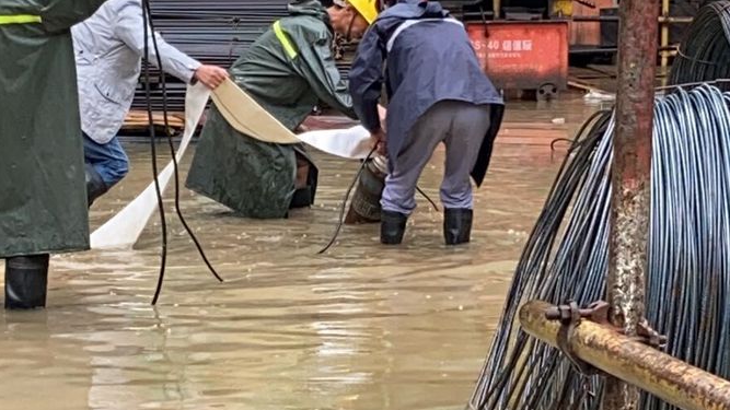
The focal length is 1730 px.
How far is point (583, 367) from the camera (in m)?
3.664
